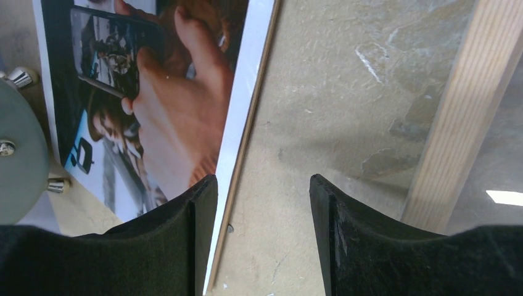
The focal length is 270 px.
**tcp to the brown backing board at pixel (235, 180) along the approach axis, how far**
Approximately 0.028m

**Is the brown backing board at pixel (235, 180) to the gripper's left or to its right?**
Left

